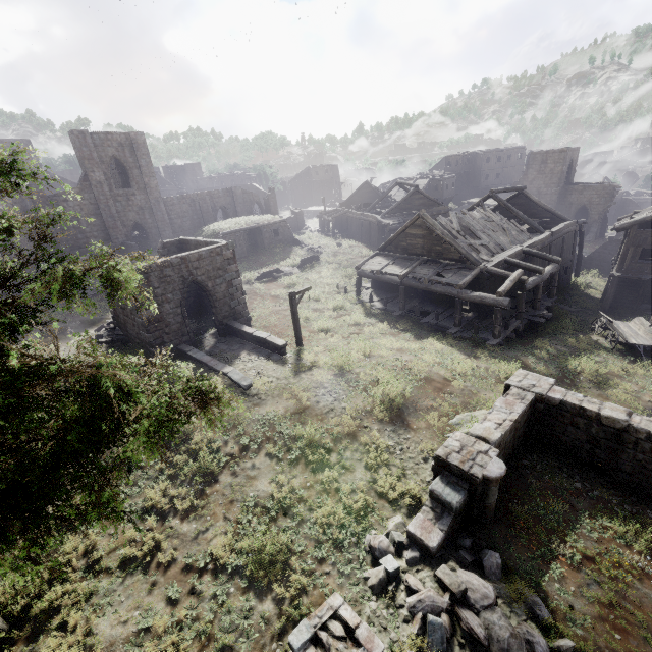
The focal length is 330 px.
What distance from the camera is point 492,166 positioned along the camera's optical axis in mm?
56938

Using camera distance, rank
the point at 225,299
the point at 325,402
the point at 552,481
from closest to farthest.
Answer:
the point at 552,481 < the point at 325,402 < the point at 225,299

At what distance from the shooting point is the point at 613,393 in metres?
14.8

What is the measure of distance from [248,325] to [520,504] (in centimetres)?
1642

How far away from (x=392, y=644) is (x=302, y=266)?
28773mm

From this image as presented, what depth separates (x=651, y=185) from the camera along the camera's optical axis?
2810 inches

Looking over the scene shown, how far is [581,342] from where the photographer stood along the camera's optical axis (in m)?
18.4

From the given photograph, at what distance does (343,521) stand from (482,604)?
143 inches

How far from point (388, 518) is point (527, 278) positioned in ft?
51.4

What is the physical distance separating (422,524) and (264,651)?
14.7ft

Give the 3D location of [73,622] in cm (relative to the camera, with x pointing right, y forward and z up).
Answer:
(-546, 706, -643)

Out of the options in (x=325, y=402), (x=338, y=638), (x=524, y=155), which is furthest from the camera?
(x=524, y=155)

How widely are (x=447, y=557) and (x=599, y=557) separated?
4.10 meters

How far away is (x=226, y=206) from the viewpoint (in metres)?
40.0

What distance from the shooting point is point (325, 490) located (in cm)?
1033

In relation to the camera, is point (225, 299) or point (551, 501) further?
point (225, 299)

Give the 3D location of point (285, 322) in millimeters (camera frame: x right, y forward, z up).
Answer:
(-2775, 22484, 246)

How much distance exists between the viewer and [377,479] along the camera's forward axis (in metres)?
10.7

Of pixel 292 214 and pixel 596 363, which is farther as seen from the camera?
pixel 292 214

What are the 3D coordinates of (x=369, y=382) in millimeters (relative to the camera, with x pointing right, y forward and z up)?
(1962, 14773, -2562)

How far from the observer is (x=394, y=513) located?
31.5 ft

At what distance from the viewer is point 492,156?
5631 centimetres

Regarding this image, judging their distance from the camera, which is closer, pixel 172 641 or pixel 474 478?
pixel 172 641
